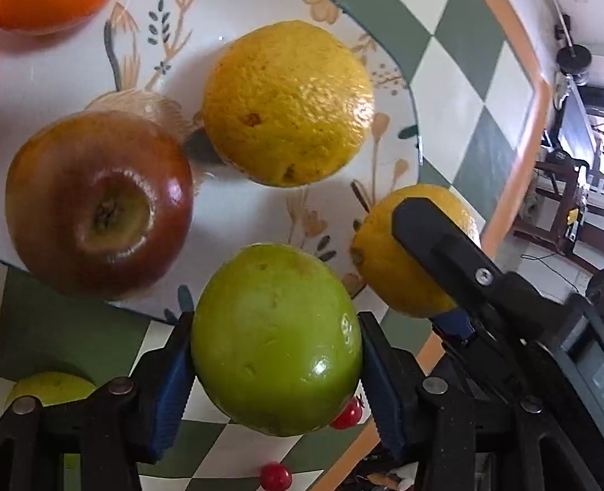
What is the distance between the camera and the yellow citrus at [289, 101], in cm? The depth is 10.1 cm.
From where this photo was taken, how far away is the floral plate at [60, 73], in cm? Roughly 10.2 cm from the viewpoint.
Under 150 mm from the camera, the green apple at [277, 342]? yes
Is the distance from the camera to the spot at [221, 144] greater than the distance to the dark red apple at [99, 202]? yes
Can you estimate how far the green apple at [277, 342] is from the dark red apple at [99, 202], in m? Close to 0.062 m.
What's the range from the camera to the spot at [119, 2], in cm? Estimated at 10.2 cm.
